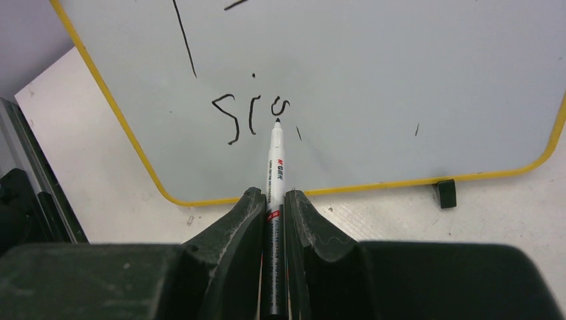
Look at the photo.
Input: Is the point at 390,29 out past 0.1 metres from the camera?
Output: yes
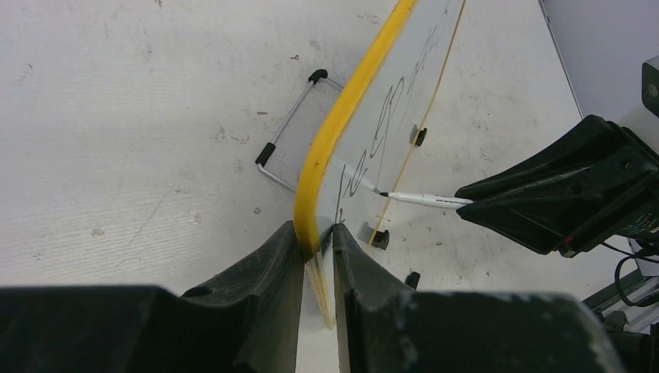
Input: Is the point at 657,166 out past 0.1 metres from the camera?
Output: yes
